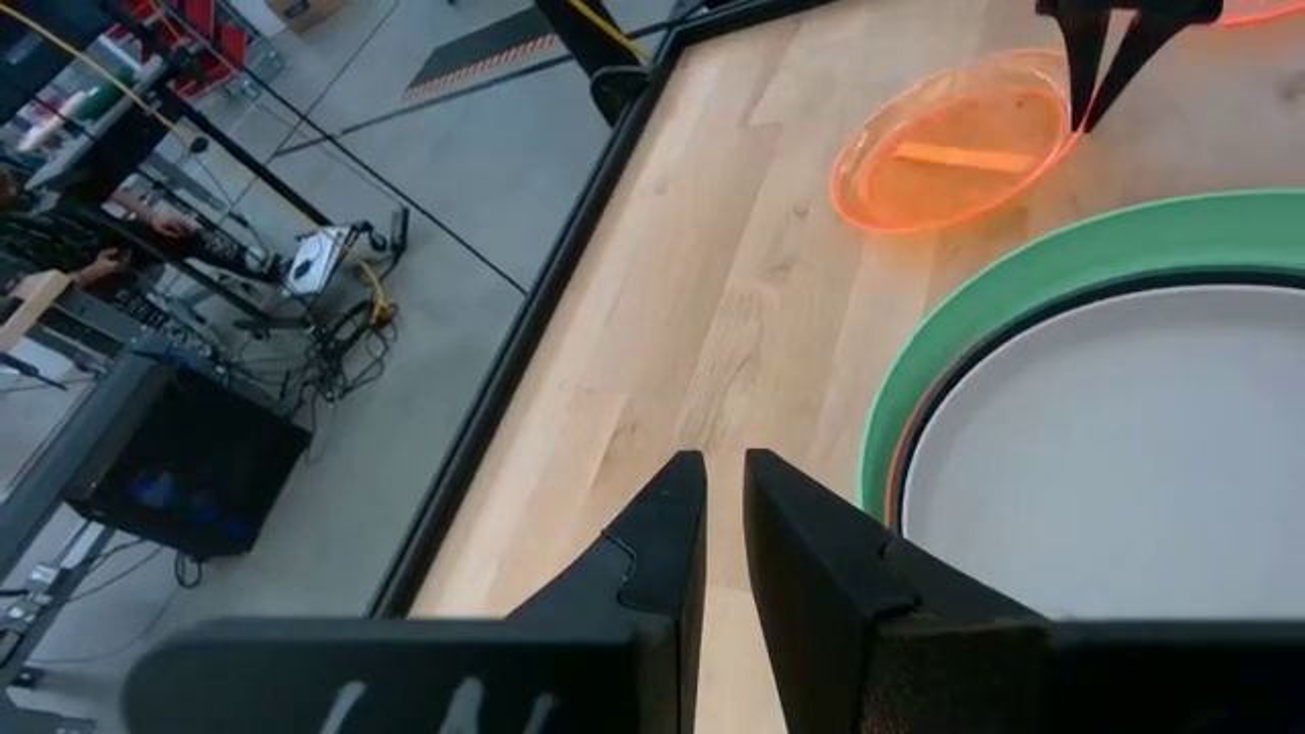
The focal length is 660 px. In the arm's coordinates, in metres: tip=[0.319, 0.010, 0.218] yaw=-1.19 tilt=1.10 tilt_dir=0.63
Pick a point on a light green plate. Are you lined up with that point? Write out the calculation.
Light green plate: at (1216, 231)
Going straight down, the gripper lands: below the image
Gap right in the image ≈ 0.169 m
Gap up in the image ≈ 0.169 m
Image right, in the arm's axes = (cos(yaw), sin(yaw)) = (cos(-1.19), sin(-1.19)) = (0.372, -0.928)
Image up, in the arm's axes = (-sin(yaw), cos(yaw)) = (0.928, 0.372)
Move = gap right · image right + gap up · image up = 0.169 · (0.372, -0.928) + 0.169 · (0.928, 0.372) = (0.220, -0.094) m
Target = tip + move = (0.319, 0.010) + (0.220, -0.094) = (0.539, -0.084) m
Length of the move = √(0.220² + (-0.094)²) = 0.239 m
Lined up (within 0.02 m)? 0.239 ≥ 0.02, so no
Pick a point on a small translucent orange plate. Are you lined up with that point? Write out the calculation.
Small translucent orange plate: at (967, 135)
Going straight down, the gripper lands: below the image
Gap right in the image ≈ 0.115 m
Gap up in the image ≈ 0.348 m
Image right, in the arm's axes = (cos(yaw), sin(yaw)) = (cos(-1.19), sin(-1.19)) = (0.372, -0.928)
Image up, in the arm's axes = (-sin(yaw), cos(yaw)) = (0.928, 0.372)
Move = gap right · image right + gap up · image up = 0.115 · (0.372, -0.928) + 0.348 · (0.928, 0.372) = (0.366, 0.023) m
Target = tip + move = (0.319, 0.010) + (0.366, 0.023) = (0.685, 0.033) m
Length of the move = √(0.366² + 0.023²) = 0.367 m
Lined up (within 0.02 m)? 0.367 ≥ 0.02, so no
